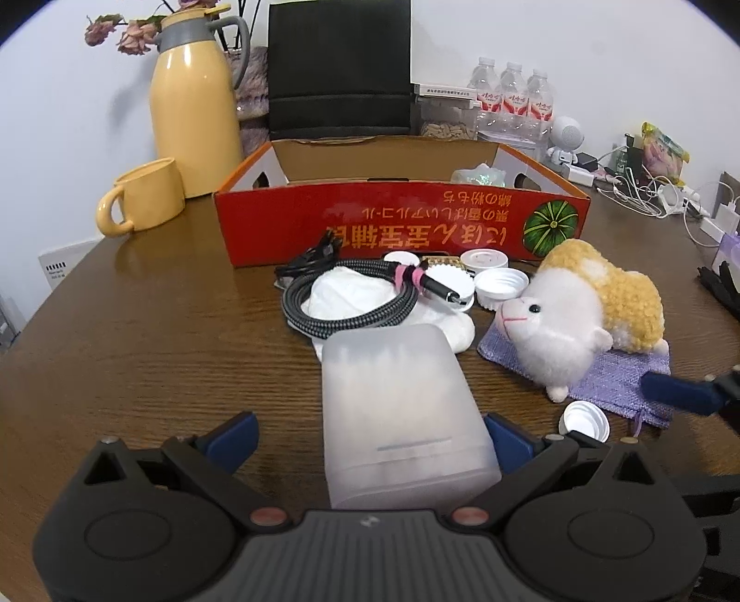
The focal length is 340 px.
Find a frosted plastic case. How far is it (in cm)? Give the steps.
Pixel: (402, 408)
Endpoints: (323, 423), (480, 414)
Apparent span = √((480 − 323)² + (423 − 414)²) = 157 px
True span ≈ 6.1 cm
Distance = focal length × true span / apparent span = 340 × 6.1 / 157 = 13.2 cm
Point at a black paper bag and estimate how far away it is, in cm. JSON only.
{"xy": [340, 69], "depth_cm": 46.6}
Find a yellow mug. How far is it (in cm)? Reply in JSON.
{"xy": [143, 197], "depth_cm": 34.8}
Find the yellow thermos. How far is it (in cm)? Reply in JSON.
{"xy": [197, 102], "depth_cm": 36.0}
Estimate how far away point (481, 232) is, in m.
0.275
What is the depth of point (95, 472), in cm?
6.4
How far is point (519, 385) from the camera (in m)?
0.189
